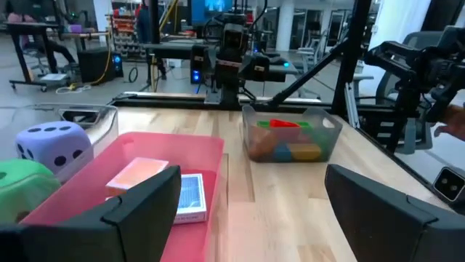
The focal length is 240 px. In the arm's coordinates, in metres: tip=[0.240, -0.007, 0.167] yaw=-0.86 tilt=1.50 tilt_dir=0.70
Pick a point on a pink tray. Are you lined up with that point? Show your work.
Pink tray: pixel (182, 140)
Spot straight below the gripper: below the image
Gap right in the image ≈ -0.100 m
Gap up in the image ≈ 0.292 m
Image right, in the arm's axes = (cos(yaw), sin(yaw)) = (cos(-0.86), sin(-0.86)) = (0.652, -0.758)
Image up, in the arm's axes = (-sin(yaw), cos(yaw)) = (0.758, 0.652)
Move = gap right × image right + gap up × image up = -0.100 × (0.652, -0.758) + 0.292 × (0.758, 0.652) = (0.156, 0.266) m
Goal = tip + move = (0.240, -0.007) + (0.156, 0.266) = (0.396, 0.259) m
Distance to move = √(0.156² + 0.266²) = 0.308 m
Lined up (within 0.02 m)? 0.308 ≥ 0.02, so no
